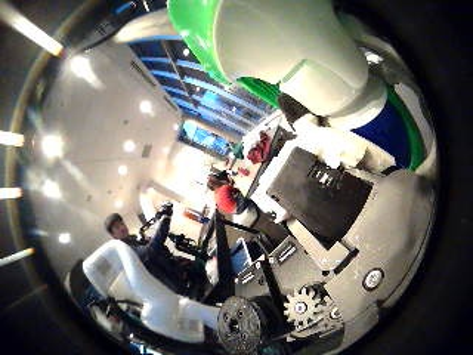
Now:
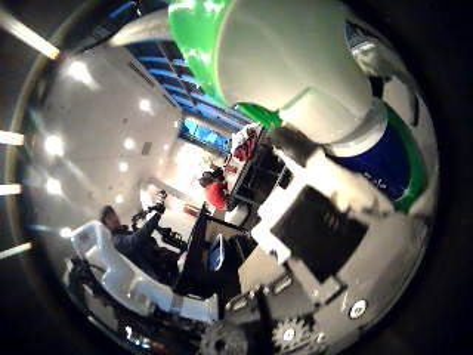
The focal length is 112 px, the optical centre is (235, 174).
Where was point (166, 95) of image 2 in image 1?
[166, 97]
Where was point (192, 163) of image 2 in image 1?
[193, 166]
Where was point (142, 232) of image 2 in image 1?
[156, 241]
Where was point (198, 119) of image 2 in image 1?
[198, 121]
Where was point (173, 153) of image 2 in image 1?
[173, 155]
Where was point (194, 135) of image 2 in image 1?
[194, 138]
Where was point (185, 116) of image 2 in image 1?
[185, 118]
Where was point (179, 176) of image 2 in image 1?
[179, 179]
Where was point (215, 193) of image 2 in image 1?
[225, 195]
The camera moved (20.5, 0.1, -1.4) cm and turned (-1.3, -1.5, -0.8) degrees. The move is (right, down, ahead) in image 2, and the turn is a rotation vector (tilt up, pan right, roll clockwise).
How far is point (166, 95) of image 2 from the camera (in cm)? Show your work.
Match in image 1: (166, 97)
Lens distortion: too large to triangulate
Depth by eye ≈ 359.4 cm
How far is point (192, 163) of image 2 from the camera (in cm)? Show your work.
Match in image 1: (193, 166)
Lens distortion: small
Corrected for the turn = (193, 166) rotated by (1.3, 1.5, 0.8) degrees = (196, 163)
Parallax in x = 196 − 192 = 4 px, too small to triangulate
Depth by eye ≈ 615.4 cm
